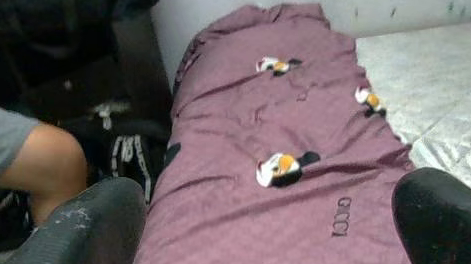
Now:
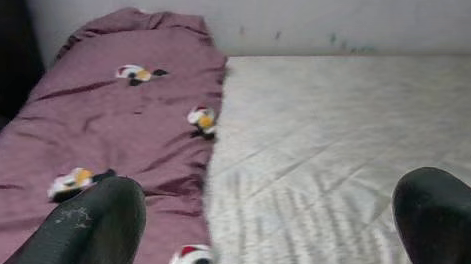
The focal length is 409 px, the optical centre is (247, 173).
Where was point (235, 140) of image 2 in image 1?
[404, 115]
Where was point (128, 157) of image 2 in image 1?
[315, 140]
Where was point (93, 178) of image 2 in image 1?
[297, 161]
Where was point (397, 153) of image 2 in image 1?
out of view
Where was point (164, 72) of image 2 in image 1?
[298, 61]
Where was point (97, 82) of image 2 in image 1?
[242, 77]
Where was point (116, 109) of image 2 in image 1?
[276, 99]
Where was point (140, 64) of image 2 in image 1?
[275, 56]
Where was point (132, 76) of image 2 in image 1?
[271, 68]
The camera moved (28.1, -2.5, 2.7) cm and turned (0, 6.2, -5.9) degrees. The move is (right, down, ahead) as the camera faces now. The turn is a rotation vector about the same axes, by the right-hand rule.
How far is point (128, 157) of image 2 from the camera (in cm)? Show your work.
Match in image 1: (315, 140)
Lens distortion: small
Corrected for the turn = (315, 140) rotated by (0, -6.2, 5.9) degrees = (273, 145)
Parallax in x = 273 - 128 = 145 px
Pixels from centre = 273 - 247 = 26 px
Depth = (focal length * move right - pixels from centre * move ahead) / parallax = (409 * 28.1 - 26 * 2.7) / 145 = (11492.9 - 70.2) / 145 = 11422.7 / 145 = 78.8 cm
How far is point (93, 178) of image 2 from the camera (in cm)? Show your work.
Match in image 1: (297, 161)
Lens distortion: small
Corrected for the turn = (297, 161) rotated by (0, -6.2, 5.9) degrees = (254, 164)
Parallax in x = 254 - 93 = 161 px
Pixels from centre = 254 - 247 = 7 px
Depth = (focal length * move right - pixels from centre * move ahead) / parallax = (409 * 28.1 - 7 * 2.7) / 161 = (11492.9 - 18.9) / 161 = 11474 / 161 = 71.3 cm
